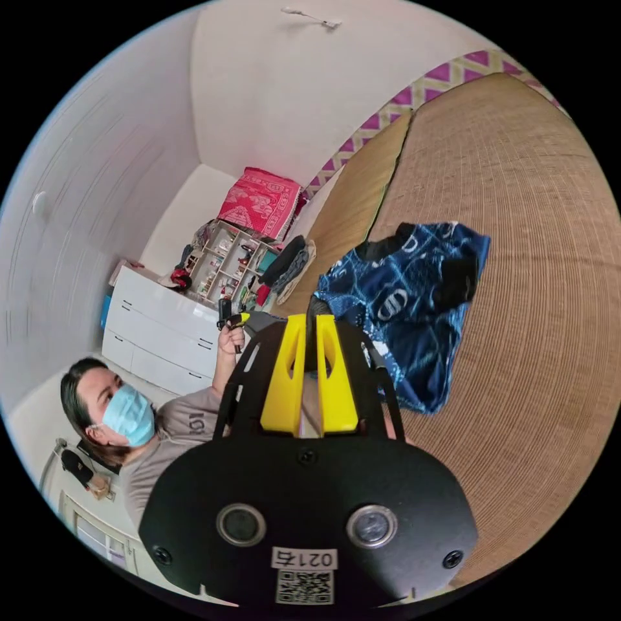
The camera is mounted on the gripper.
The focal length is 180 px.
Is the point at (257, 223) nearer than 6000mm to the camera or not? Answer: yes
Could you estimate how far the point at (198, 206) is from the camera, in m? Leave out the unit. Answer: 2.82
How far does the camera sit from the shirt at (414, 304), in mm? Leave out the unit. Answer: 392
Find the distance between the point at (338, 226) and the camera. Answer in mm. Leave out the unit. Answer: 1107
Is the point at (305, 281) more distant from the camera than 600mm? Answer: yes
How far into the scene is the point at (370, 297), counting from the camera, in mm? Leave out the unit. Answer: 530
